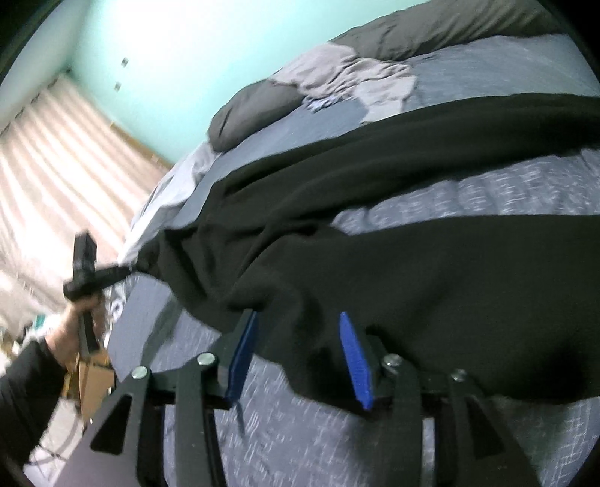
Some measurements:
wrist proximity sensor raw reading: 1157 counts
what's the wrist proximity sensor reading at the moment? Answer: the wrist proximity sensor reads 1157 counts.
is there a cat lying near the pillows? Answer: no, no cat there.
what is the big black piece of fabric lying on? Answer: it's lying on the bed, on top of the blue-grey cover.
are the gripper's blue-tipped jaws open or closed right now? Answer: they're open, with a gap between them.
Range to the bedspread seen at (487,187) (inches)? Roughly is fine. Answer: 6
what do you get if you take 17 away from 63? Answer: it's 46
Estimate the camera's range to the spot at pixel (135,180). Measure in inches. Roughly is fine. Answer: 59
